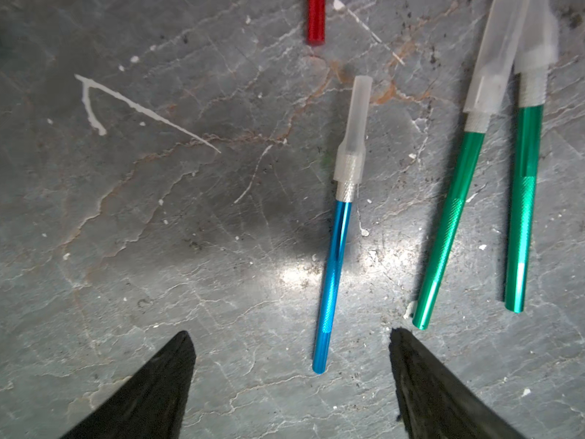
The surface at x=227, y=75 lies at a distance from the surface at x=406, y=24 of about 78 mm.
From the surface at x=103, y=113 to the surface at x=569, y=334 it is 264 mm.
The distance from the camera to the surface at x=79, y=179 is 120 mm.
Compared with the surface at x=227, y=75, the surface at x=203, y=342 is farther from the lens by 40 mm.
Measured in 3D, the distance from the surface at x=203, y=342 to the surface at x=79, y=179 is 104 mm.
